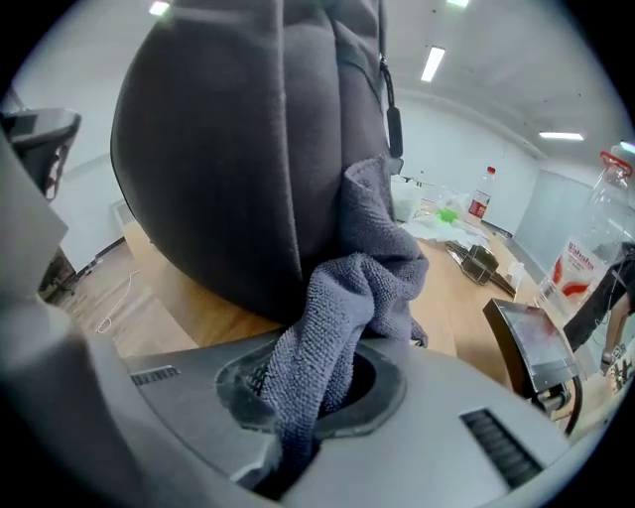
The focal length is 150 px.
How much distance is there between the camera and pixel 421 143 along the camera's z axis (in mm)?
2894

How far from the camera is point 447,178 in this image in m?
2.99

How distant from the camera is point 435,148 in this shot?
2.79m

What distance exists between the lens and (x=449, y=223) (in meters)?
0.32

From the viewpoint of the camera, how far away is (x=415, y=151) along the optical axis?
3.06 metres

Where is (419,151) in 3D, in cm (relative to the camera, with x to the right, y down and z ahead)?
(271.0, -261.3, 301.2)

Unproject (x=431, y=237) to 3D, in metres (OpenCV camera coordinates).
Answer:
(0.254, -0.031, 0.280)

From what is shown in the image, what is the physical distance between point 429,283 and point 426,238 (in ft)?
0.44

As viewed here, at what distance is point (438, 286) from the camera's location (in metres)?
0.19

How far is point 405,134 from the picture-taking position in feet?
9.74

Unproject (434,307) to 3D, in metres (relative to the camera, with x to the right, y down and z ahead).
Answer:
(0.159, 0.074, 0.163)

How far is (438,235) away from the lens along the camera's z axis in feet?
0.93

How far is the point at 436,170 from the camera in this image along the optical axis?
3.04 m
